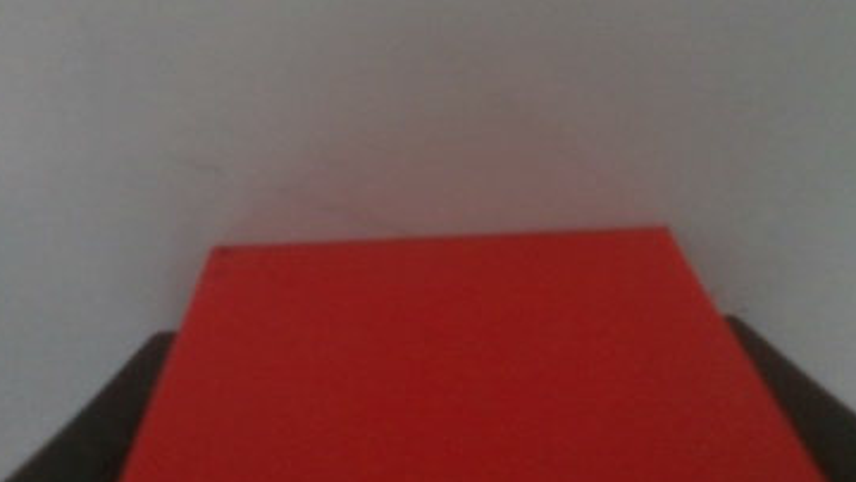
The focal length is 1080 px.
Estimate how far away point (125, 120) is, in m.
0.11
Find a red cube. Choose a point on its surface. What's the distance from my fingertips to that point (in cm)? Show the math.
Where the fingertips would meet: pixel (470, 405), depth ≈ 11.9 cm
Red cube: pixel (463, 402), depth ≈ 8.9 cm
Ahead = object depth - fingertip depth = 8.9 - 11.9 = -3.0 cm
Right of the fingertips ≈ -0.1 cm
Down from the fingertips ≈ -0.7 cm
Distance = √(ahead² + right² + down²) = √((-3.0)² + (-0.1)² + (-0.7)²) = 3.1 cm
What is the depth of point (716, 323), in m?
0.10
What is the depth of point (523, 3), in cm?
11.2
